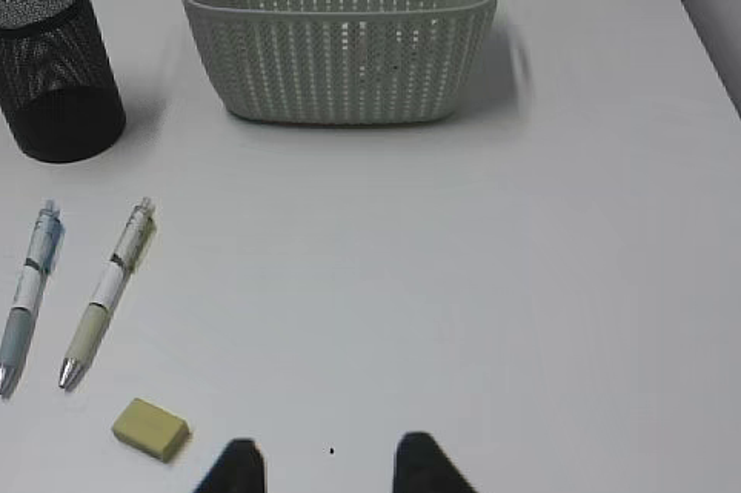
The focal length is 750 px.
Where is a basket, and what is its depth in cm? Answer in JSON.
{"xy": [335, 63], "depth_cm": 48.1}
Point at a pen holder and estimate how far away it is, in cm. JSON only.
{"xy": [45, 79], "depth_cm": 47.5}
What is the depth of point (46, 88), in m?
0.480
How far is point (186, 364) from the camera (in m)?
0.410
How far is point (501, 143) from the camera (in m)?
0.515
